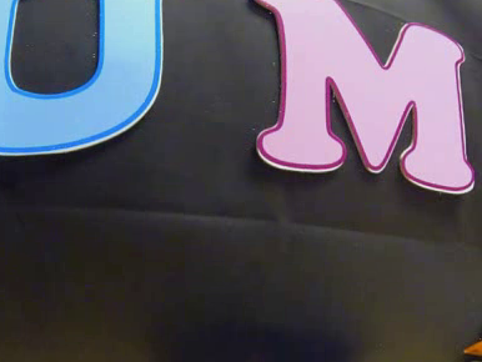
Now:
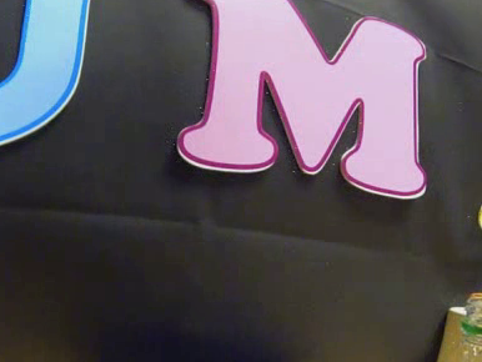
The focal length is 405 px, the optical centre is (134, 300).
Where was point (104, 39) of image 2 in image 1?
[176, 43]
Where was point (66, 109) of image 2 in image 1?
[150, 111]
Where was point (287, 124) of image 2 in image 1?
[352, 126]
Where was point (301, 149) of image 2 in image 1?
[366, 149]
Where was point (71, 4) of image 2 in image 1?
[144, 9]
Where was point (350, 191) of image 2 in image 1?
[409, 188]
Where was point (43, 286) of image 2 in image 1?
[127, 285]
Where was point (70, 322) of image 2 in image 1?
[154, 320]
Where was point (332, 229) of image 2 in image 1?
[394, 224]
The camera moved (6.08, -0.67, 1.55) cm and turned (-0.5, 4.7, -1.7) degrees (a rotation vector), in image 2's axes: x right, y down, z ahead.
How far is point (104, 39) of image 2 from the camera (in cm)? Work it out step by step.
In image 1: (176, 43)
Lens distortion: too large to triangulate
Estimated depth ≈ 35.2 cm
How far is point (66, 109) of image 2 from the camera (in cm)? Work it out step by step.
In image 1: (150, 111)
Lens distortion: too large to triangulate
Estimated depth ≈ 38.0 cm
